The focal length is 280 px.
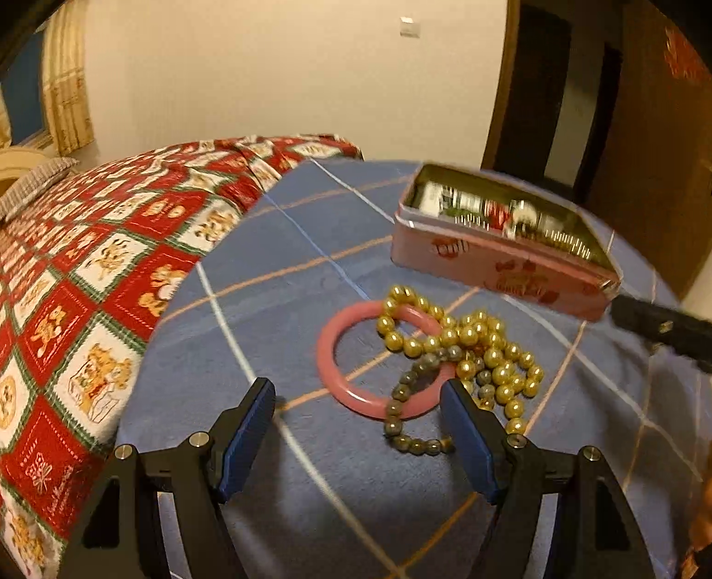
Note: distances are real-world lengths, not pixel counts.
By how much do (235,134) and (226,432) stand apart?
1757 millimetres

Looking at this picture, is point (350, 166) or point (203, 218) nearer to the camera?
point (203, 218)

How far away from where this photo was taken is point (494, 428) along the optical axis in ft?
0.251

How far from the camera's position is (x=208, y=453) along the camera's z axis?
2.53 inches

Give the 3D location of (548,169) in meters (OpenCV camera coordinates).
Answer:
(2.094, -1.358, 2.388)

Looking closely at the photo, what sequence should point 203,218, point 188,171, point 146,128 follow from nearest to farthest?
point 203,218 < point 188,171 < point 146,128

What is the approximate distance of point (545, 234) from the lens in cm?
22.3

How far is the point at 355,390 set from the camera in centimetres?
13.0

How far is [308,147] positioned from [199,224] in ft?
0.960

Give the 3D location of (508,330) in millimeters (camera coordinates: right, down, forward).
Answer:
(103, 26, 171)

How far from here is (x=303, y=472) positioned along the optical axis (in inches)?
3.82

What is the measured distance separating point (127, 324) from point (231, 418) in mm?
157

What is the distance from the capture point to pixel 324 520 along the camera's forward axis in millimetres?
82

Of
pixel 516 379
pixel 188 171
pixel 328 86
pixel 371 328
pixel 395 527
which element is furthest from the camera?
pixel 328 86

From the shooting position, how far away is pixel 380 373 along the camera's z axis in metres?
0.144

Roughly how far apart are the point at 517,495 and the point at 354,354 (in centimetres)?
11.4

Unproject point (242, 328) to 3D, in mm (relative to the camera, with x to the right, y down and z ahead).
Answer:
(-64, 21, 152)

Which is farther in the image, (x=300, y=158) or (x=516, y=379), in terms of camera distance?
(x=300, y=158)

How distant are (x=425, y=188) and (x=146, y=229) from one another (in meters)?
0.317

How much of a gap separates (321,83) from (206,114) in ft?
2.423

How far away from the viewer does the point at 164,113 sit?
129.1 centimetres

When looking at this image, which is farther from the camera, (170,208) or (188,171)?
(188,171)

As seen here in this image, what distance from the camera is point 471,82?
0.987 metres
